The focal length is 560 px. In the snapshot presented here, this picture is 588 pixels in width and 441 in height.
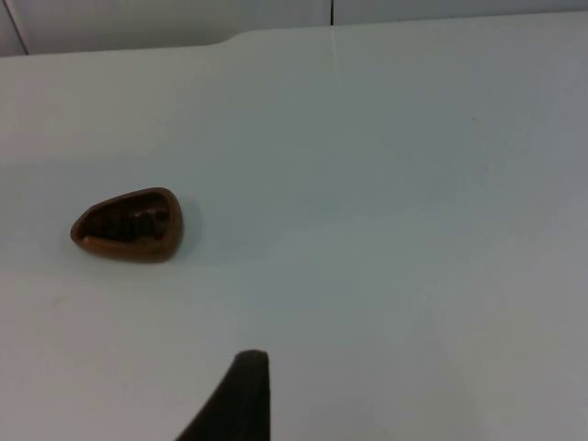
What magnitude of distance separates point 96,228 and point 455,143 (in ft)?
1.17

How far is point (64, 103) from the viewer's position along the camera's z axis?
2.087 ft

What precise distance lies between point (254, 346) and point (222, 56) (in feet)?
1.32

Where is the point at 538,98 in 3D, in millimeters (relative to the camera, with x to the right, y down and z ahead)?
(266, -149, 610)

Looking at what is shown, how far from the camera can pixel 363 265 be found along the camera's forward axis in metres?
0.48

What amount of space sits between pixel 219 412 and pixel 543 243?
45.4 centimetres

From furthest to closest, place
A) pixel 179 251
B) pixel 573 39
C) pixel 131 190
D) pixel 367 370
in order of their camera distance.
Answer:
1. pixel 573 39
2. pixel 131 190
3. pixel 179 251
4. pixel 367 370

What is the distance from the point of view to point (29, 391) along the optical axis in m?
0.41

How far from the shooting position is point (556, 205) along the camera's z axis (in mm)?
511

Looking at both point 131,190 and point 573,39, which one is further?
point 573,39

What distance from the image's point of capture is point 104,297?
1.526 feet

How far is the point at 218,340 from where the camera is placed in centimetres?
43.6

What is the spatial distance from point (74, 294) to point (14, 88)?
32.4cm

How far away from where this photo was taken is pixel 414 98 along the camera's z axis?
619 millimetres

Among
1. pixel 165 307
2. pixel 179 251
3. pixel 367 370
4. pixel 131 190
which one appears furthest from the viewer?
pixel 131 190

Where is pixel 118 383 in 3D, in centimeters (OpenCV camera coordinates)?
(-12.9, 10.9, 41.6)

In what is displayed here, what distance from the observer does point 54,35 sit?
27.94 inches

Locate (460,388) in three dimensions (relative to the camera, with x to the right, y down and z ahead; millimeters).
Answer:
(120, 109, 403)

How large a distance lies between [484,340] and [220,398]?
0.37 m

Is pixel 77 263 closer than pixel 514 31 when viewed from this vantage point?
Yes

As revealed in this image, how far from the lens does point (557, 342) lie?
0.42 metres

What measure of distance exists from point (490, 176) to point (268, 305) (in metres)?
0.25

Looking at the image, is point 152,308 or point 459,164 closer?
point 152,308
